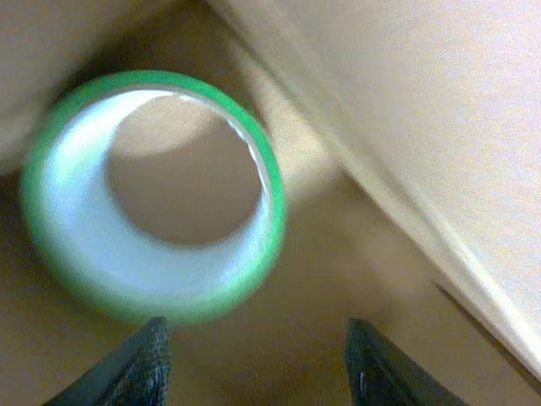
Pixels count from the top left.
The green tape roll is located 97 millimeters from the end effector's fingertips.
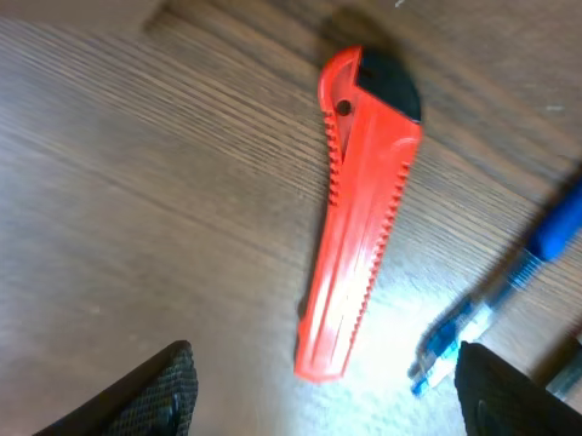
The orange cutter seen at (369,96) is located 86 millimeters from the end effector's fingertips.
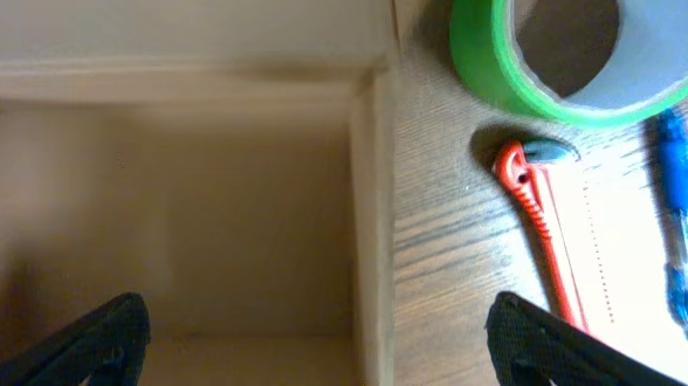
The orange cutter is located 143 millimeters from the end effector's fingertips.
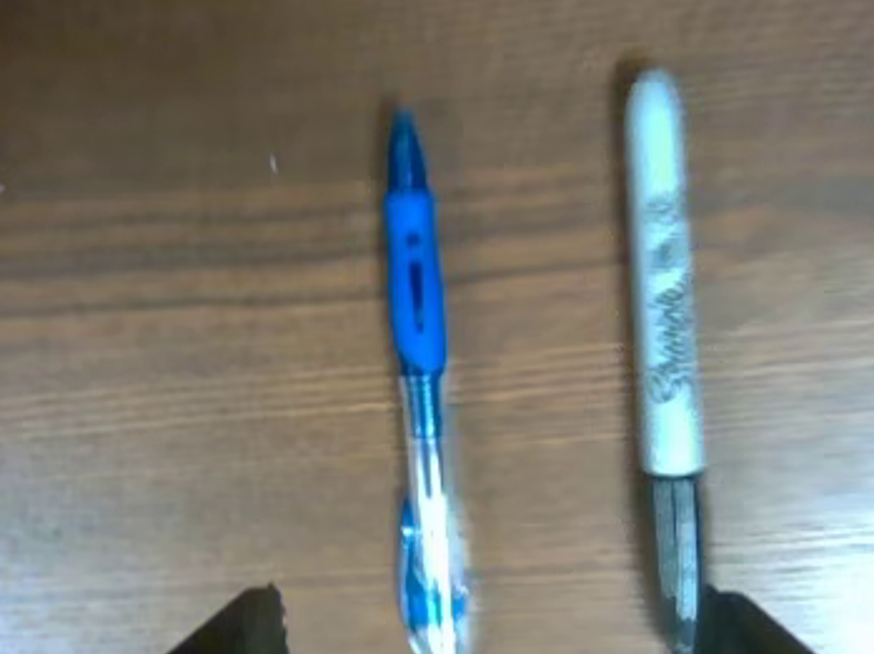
The blue pen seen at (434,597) is located 107 millimeters from the end effector's fingertips.
